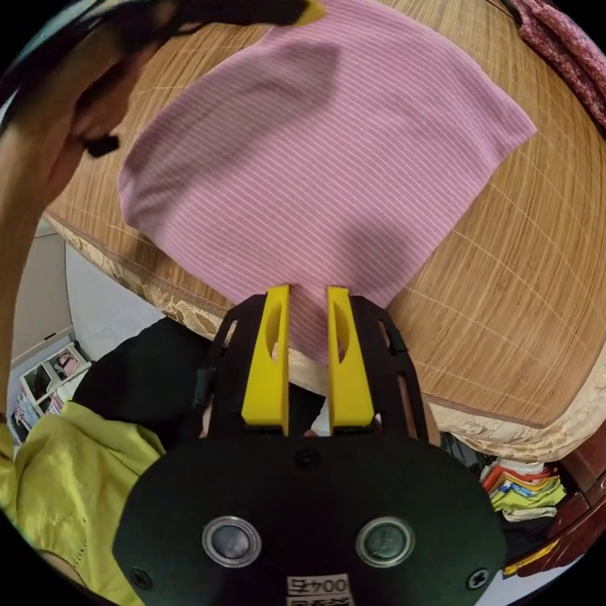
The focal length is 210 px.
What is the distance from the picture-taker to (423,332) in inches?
10.33

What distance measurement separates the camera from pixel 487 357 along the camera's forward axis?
25.8 cm

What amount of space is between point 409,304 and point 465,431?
335 mm

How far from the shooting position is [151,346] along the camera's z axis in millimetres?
355

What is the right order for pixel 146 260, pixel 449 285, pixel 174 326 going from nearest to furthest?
pixel 449 285, pixel 146 260, pixel 174 326

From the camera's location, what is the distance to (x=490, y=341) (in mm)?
249

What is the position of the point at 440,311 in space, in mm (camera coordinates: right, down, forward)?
(186, 12, 250)

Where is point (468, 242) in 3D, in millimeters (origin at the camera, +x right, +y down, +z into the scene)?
(214, -78, 217)

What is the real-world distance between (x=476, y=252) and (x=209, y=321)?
1.331ft

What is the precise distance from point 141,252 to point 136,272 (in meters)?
0.04

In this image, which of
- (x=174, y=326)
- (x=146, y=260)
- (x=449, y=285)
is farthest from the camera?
(x=174, y=326)

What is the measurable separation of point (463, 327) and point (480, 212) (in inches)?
6.37

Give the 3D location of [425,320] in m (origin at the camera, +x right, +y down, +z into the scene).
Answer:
(0.165, 0.025, 0.257)

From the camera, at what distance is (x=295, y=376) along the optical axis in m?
0.33

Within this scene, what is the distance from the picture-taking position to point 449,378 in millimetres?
278

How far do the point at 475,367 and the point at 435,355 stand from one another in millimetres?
90

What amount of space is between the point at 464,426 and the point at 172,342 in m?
0.61

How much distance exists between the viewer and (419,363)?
0.909 feet

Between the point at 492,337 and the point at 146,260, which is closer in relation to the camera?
the point at 492,337

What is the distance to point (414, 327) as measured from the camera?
26.2 centimetres

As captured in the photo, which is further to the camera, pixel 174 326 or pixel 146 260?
pixel 174 326

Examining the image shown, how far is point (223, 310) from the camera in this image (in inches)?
11.90
